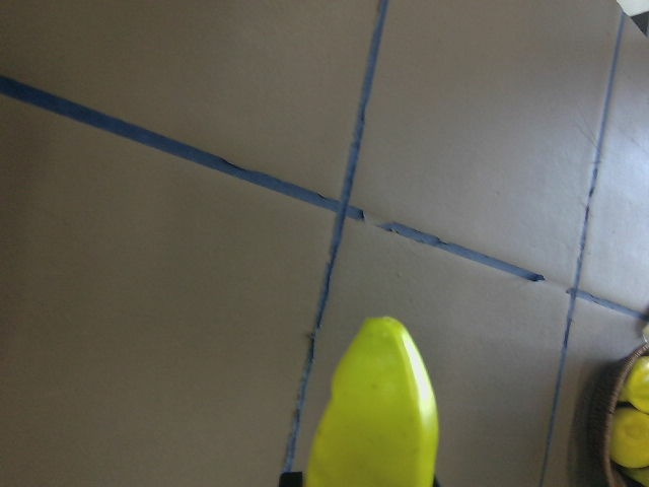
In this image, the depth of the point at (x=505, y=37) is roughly 20.3 inches.
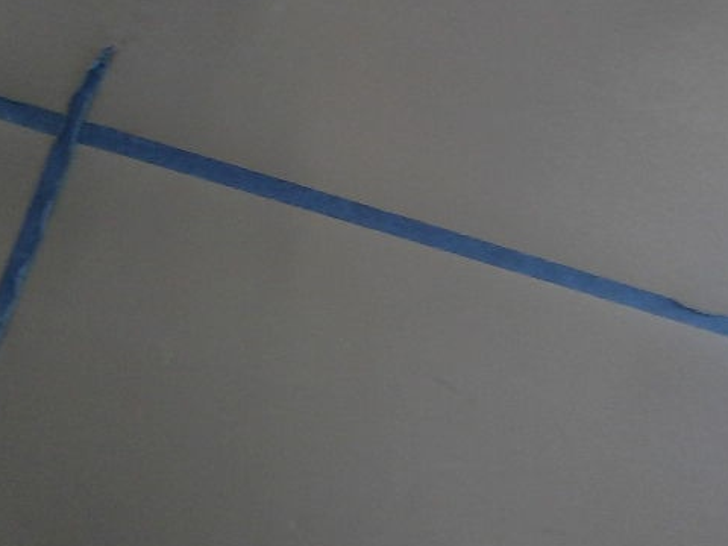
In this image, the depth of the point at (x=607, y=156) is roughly 13.3 inches.
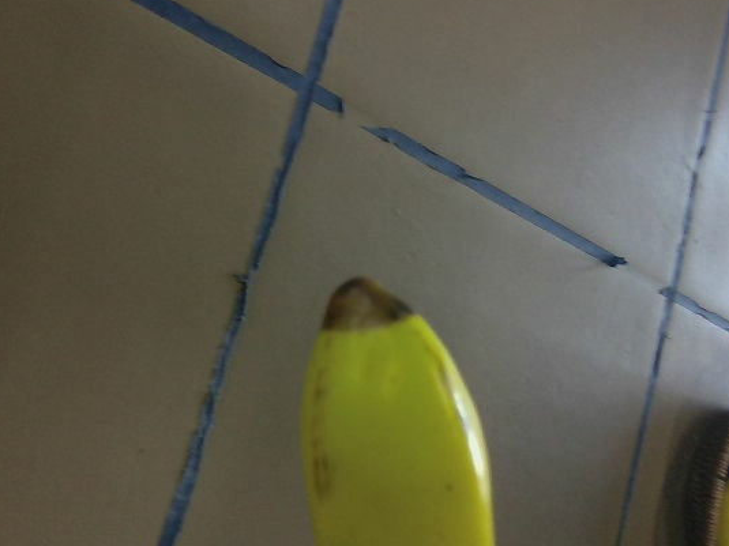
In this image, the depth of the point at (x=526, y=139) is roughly 17.7 inches.
